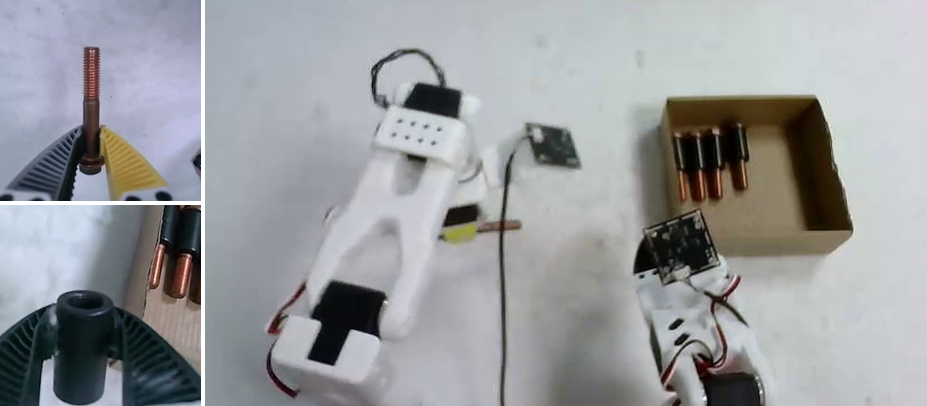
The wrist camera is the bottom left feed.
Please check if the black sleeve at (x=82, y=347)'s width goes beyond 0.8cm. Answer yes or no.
yes

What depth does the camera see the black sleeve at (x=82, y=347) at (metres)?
~0.125m

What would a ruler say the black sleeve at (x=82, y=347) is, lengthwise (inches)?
~1.8in

